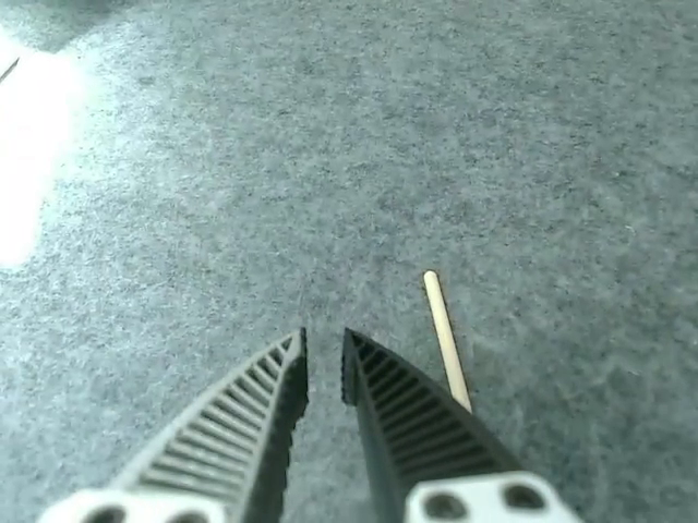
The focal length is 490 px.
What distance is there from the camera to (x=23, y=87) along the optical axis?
290mm

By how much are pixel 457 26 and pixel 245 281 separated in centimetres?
20.8

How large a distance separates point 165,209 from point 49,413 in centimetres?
10.0

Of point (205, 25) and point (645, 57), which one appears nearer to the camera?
point (645, 57)

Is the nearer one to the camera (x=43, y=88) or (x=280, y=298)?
(x=280, y=298)

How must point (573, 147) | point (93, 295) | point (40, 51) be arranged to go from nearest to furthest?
point (93, 295) < point (573, 147) < point (40, 51)

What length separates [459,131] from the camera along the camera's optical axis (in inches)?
10.05

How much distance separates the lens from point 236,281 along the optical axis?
0.701 ft

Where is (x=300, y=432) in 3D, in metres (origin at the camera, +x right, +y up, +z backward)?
(-0.017, -0.062, -0.179)

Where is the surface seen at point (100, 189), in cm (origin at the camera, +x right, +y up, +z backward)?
(-12.2, 3.7, -24.5)

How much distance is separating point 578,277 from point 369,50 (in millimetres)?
179

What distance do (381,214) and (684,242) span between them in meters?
0.132

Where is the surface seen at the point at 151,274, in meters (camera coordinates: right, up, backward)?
(-0.086, -0.005, -0.218)

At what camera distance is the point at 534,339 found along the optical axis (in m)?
0.193

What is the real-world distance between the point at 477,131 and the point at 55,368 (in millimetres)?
222

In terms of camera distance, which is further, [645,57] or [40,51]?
[40,51]

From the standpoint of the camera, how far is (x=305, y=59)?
0.293 m

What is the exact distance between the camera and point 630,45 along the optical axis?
286 millimetres

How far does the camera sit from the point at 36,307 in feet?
0.692

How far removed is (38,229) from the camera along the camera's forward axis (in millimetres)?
233

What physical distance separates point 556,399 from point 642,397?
3.1 centimetres

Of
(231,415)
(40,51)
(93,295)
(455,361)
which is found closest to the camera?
(231,415)

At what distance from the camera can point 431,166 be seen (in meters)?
0.244
